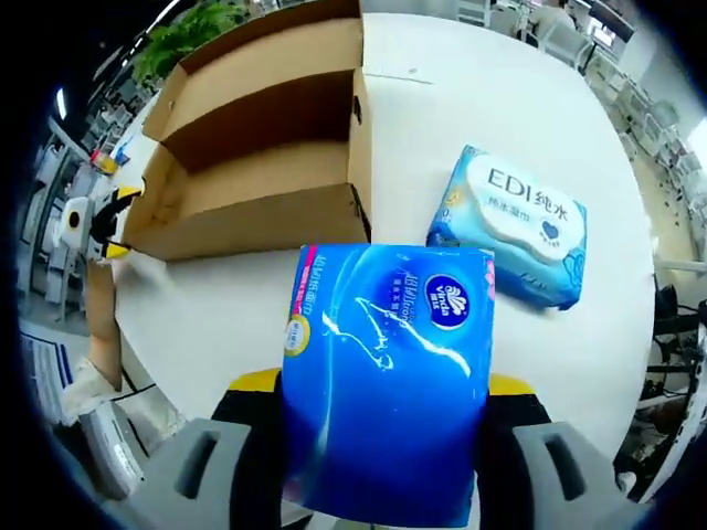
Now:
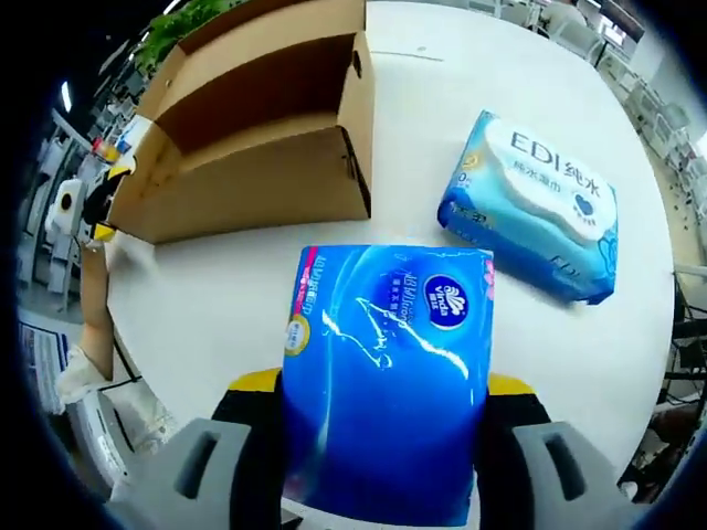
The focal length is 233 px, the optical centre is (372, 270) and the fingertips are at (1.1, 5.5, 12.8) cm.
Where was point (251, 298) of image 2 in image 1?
[261, 314]
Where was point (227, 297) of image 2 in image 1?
[239, 313]
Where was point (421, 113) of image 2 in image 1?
[413, 141]
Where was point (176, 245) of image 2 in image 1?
[189, 264]
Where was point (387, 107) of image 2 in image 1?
[383, 135]
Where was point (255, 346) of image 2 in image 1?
[265, 355]
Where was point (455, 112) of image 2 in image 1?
[445, 137]
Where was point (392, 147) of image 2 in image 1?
[388, 176]
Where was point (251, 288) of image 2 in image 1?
[262, 305]
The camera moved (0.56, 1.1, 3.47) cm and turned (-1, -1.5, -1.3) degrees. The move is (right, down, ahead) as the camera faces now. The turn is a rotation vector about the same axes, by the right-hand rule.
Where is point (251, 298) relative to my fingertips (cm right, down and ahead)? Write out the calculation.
Same point in image 1: (261, 314)
Lens distortion: too large to triangulate
Depth ≈ 16.5 cm
Right of the camera ≈ -9.6 cm
Down from the camera ≈ 2.3 cm
From the fingertips = (right, down, depth) − fingertips = (-9.6, 2.3, 16.5) − (1.1, 5.5, 12.8) = (-10.7, -3.2, 3.7) cm
Would closing now pinch that exact spot? no
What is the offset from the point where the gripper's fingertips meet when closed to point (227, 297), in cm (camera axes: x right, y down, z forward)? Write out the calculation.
Same point in image 1: (239, 313)
Lens distortion: too large to triangulate
Depth ≈ 16.8 cm
Right of the camera ≈ -12.3 cm
Down from the camera ≈ 2.3 cm
From the fingertips = (right, down, depth) − fingertips = (-12.3, 2.3, 16.8) − (1.1, 5.5, 12.8) = (-13.4, -3.2, 4.0) cm
Would closing now pinch that exact spot? no
